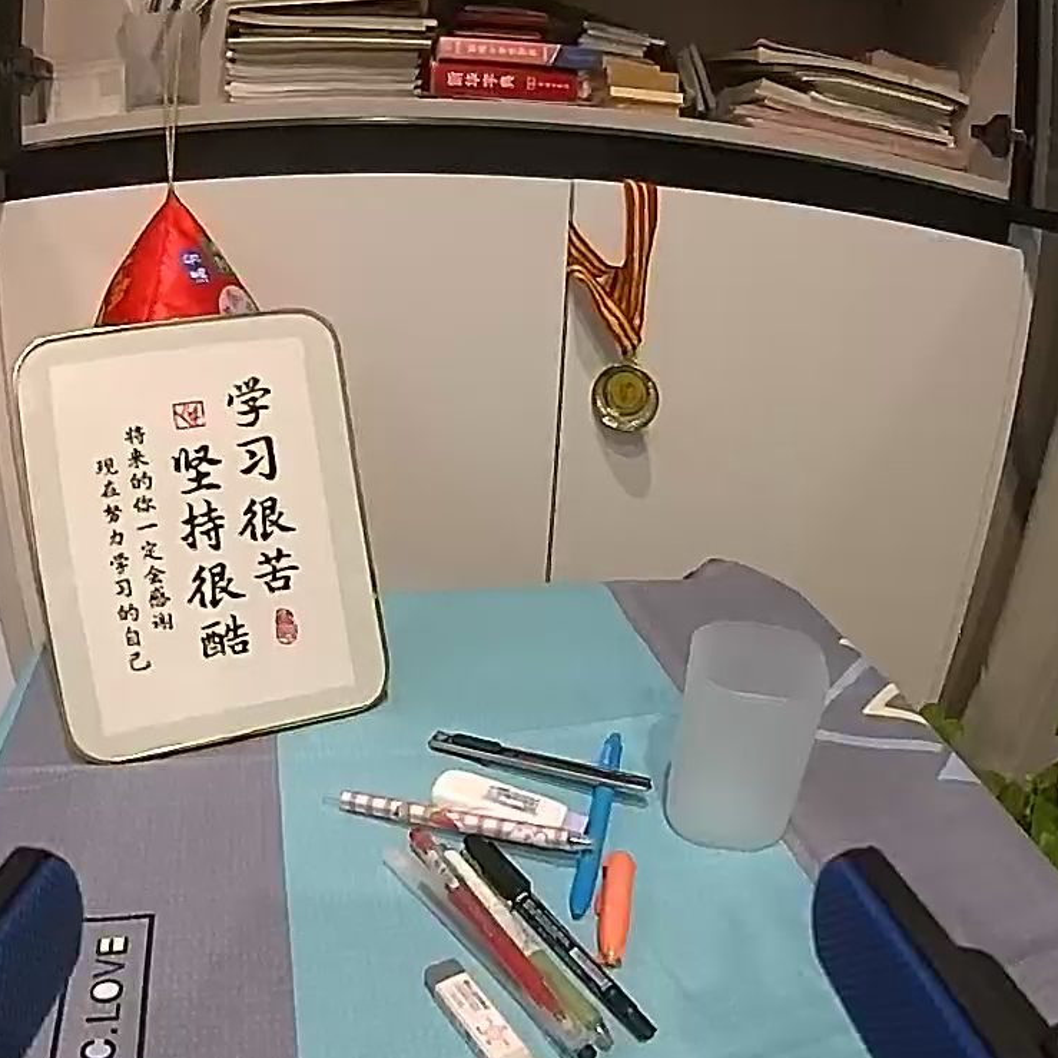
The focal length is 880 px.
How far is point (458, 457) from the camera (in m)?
0.80
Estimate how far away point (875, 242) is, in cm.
73.7
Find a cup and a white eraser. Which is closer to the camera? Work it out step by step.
Cup: at (743, 728), depth ≈ 38.0 cm
White eraser: at (457, 992), depth ≈ 32.7 cm
Compare the depths: 32.7 < 38.0
Closer to the camera: white eraser
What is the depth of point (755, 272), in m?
0.75
